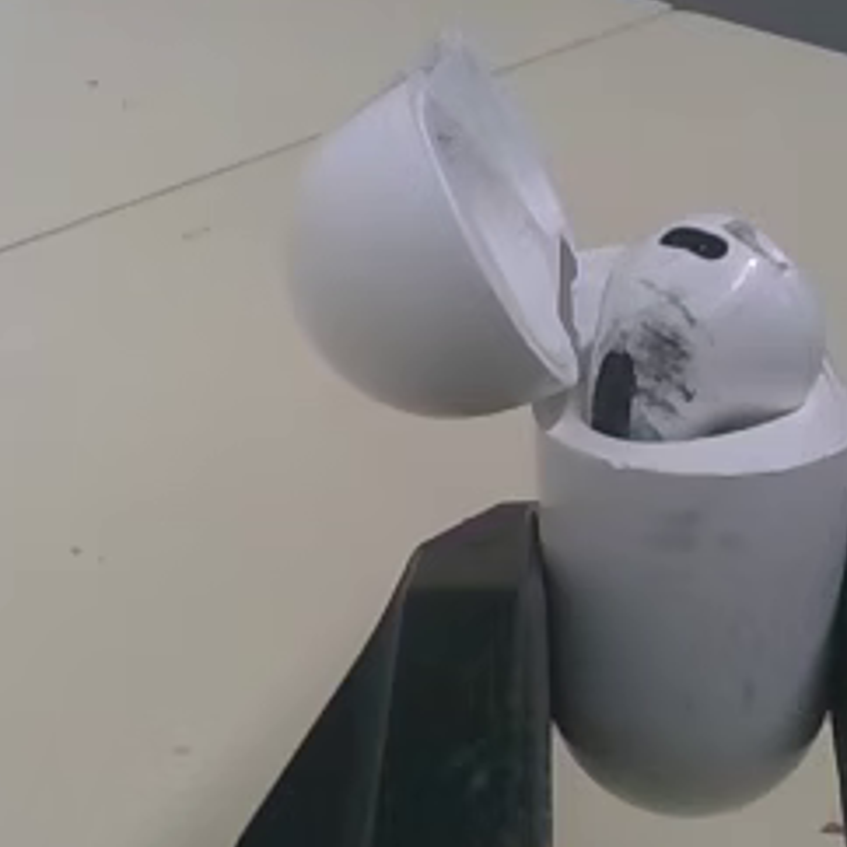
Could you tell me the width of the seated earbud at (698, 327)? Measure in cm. Something like 1.4cm.
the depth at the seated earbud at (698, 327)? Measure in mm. Roughly 80mm from the viewpoint.
